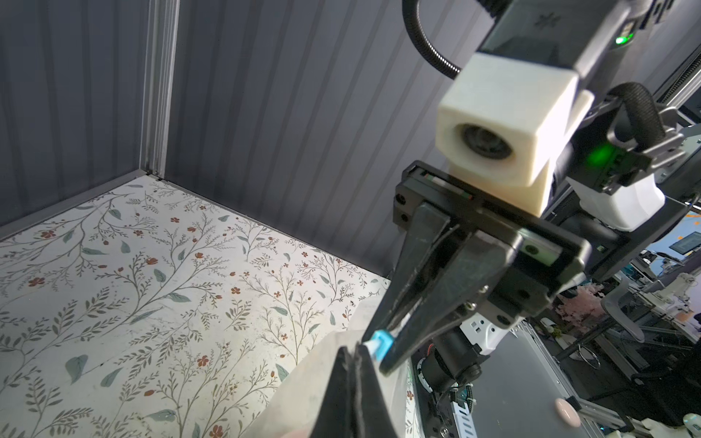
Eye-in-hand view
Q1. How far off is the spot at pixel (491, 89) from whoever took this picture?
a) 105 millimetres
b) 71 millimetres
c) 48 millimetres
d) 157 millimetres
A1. b

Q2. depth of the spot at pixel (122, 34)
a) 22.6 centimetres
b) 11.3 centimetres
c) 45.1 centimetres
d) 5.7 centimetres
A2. c

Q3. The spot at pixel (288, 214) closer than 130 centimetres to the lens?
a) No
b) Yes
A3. b

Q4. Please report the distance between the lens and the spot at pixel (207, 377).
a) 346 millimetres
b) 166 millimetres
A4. a

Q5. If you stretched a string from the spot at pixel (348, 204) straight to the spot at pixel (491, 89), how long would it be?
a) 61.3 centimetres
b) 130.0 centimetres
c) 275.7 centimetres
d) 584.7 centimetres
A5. a

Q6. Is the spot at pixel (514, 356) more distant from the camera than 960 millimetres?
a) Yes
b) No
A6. b

